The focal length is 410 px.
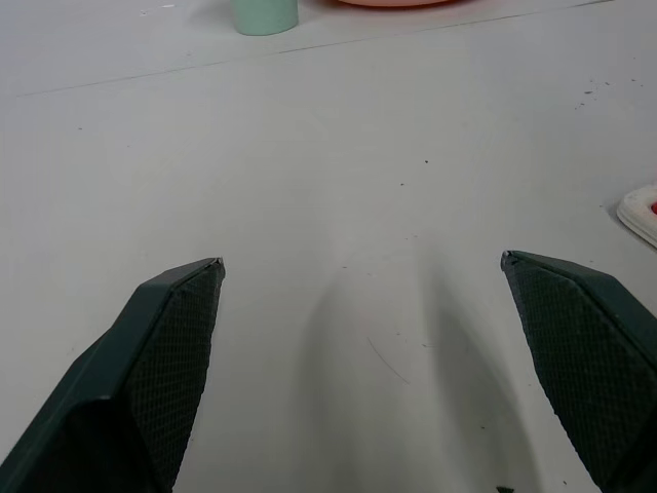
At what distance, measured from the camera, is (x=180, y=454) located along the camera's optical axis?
0.071m

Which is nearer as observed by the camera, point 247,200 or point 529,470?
point 529,470

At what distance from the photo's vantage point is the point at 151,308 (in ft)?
0.225

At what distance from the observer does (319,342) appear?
12.7 cm

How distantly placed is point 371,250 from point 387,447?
7.0 centimetres

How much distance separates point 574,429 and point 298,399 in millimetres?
68

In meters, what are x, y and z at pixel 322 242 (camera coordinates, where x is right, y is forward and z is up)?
(-0.003, 0.158, 0.001)

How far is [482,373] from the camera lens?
0.116 meters

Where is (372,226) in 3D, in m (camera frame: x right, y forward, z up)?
(0.016, 0.162, 0.008)

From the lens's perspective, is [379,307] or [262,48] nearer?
[379,307]

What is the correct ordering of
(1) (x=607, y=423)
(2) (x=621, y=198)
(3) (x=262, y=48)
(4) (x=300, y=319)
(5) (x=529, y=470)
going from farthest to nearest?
1. (3) (x=262, y=48)
2. (2) (x=621, y=198)
3. (4) (x=300, y=319)
4. (5) (x=529, y=470)
5. (1) (x=607, y=423)

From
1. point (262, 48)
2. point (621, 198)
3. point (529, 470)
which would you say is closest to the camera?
point (529, 470)

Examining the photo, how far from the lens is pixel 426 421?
109 mm

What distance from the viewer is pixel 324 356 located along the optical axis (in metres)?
0.124

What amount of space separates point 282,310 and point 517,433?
0.077 meters

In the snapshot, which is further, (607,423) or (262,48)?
(262,48)

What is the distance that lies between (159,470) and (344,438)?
5.6cm

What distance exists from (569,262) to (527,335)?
0.062ft

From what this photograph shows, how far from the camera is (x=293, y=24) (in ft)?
1.103

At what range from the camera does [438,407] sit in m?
0.111

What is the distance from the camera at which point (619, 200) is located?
0.514ft

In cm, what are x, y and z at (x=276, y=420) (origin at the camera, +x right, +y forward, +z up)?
(-1.5, 11.0, -4.8)

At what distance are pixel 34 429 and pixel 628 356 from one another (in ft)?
0.278
